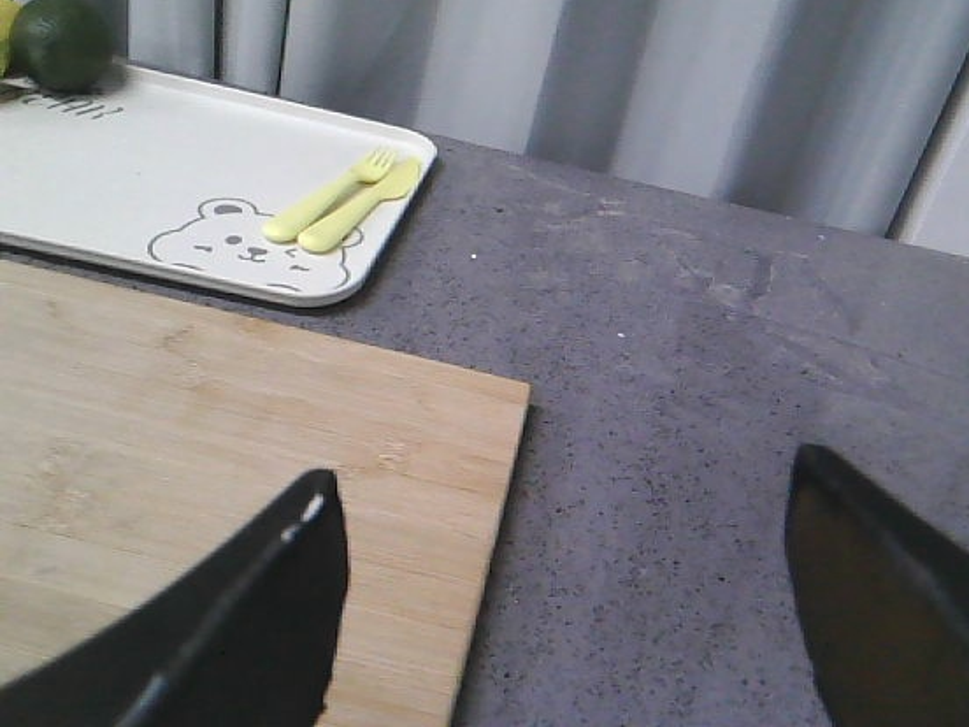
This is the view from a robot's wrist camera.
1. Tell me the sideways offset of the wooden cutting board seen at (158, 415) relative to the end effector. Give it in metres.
From here, 0.175 meters to the left.
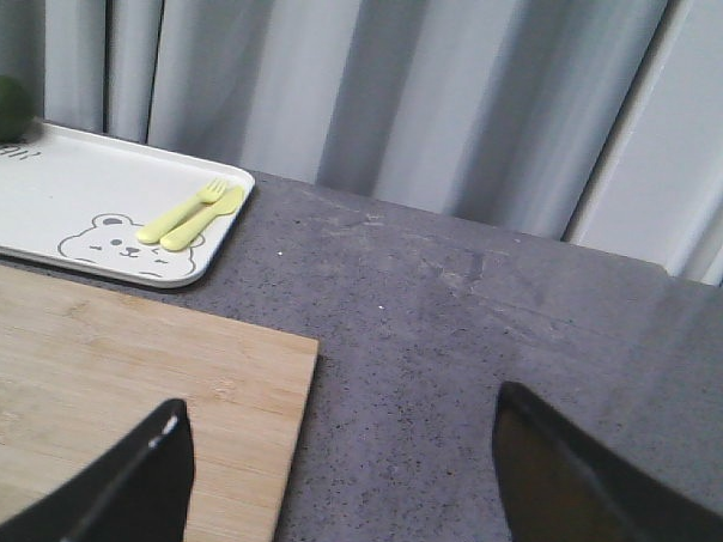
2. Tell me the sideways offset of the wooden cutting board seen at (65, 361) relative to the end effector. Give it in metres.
From here, 0.175 meters to the left.
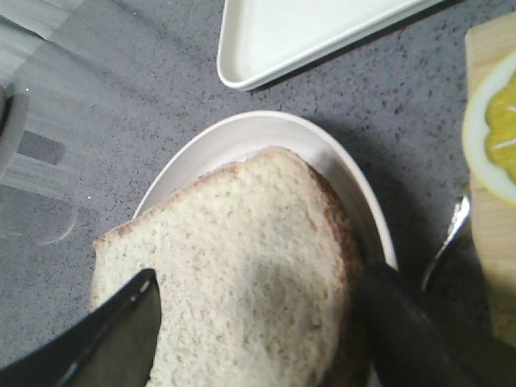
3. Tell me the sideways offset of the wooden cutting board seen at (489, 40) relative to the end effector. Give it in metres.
From here, 0.077 meters to the right.
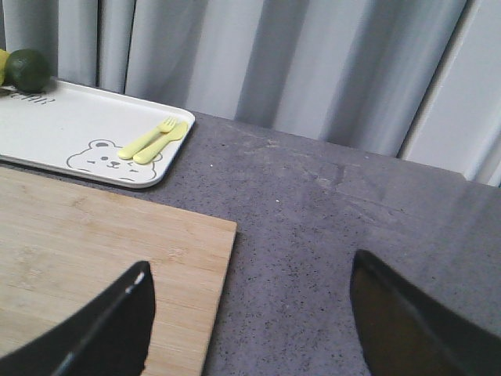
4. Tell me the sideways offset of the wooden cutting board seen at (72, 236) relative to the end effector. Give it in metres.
From here, 0.174 meters to the left.
